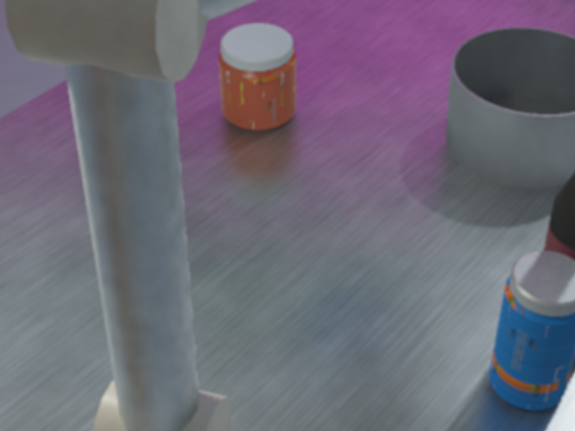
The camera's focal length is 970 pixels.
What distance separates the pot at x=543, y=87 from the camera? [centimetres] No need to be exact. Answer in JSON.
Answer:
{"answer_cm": 112}
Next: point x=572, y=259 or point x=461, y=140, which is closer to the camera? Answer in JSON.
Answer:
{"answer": "point x=572, y=259"}
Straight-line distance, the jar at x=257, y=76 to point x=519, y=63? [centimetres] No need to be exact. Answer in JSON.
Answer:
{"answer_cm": 31}
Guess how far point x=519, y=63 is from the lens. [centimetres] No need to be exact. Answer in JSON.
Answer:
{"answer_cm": 111}
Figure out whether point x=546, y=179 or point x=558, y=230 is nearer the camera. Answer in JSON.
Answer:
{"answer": "point x=558, y=230"}
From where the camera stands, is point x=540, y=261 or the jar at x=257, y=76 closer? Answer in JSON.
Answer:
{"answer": "point x=540, y=261"}
